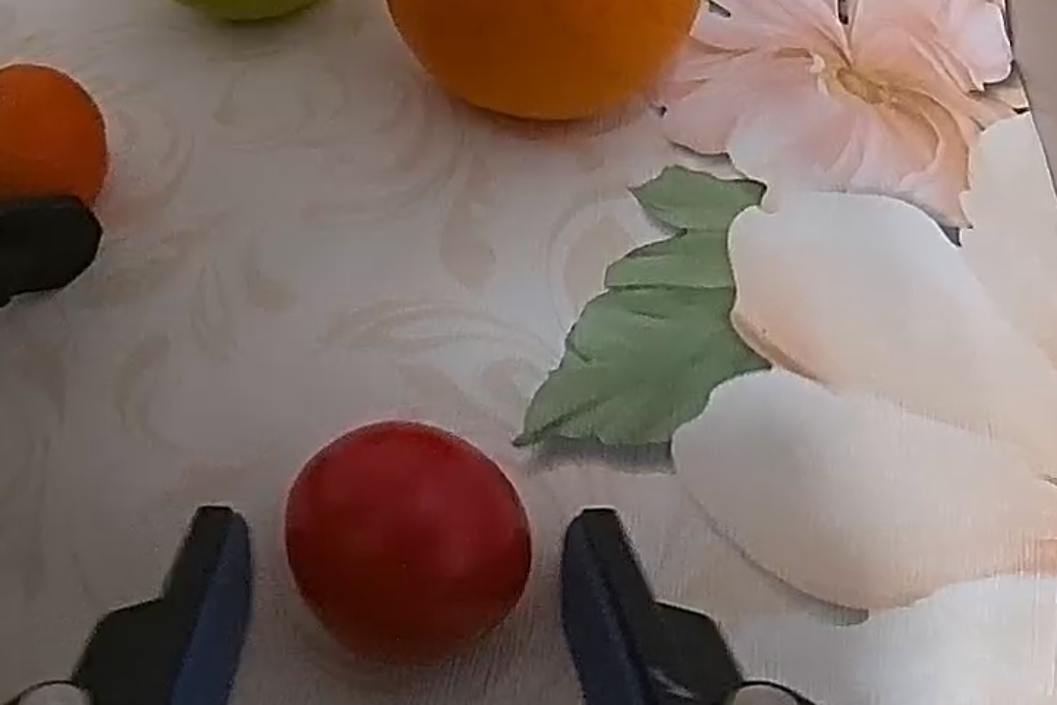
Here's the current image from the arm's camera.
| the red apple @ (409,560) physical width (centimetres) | 3.0 |
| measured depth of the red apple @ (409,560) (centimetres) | 10.5 |
